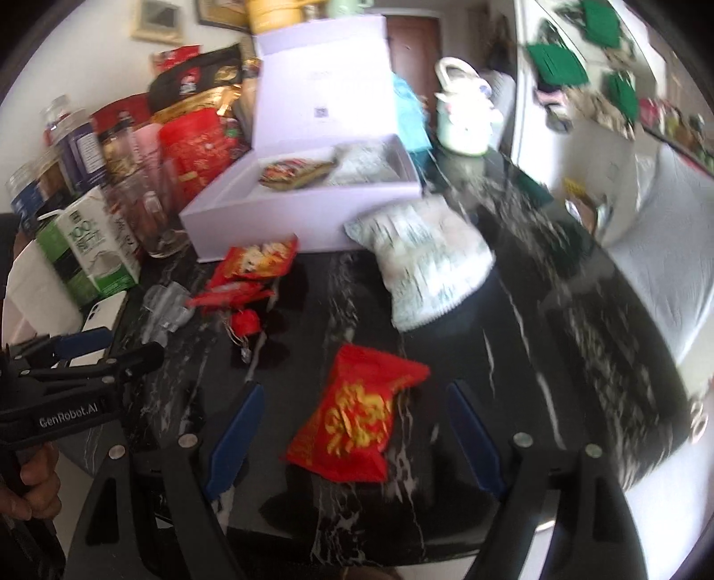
Q1. From where the camera sits, does pixel column 369, row 138 lie nearer than pixel column 131, row 383?
A1. No.

Q2. From where the camera sits, does pixel column 573, row 206 lie nearer than pixel column 296, row 78?
A2. No.

Q3. From where the camera sits, does pixel column 133, row 378 lie nearer than pixel column 288, row 162?
A3. Yes.

Q4. From the camera, how far is pixel column 165, row 237? No need to be exact. Answer in a sentence.
A4. The z-distance from the camera to pixel column 165, row 237 is 0.26 metres.

Q5. Find the real distance, not the image one, between pixel column 131, row 383 and pixel column 288, row 162. No need to be exact. Answer in a sentence.
A5. Pixel column 131, row 383 and pixel column 288, row 162 are 0.32 metres apart.

Q6. What's the distance between pixel column 369, row 138 and pixel column 573, row 206? No need to be exact. Answer in a sentence.
A6. Taking depth into account, pixel column 369, row 138 and pixel column 573, row 206 are 1.95 metres apart.

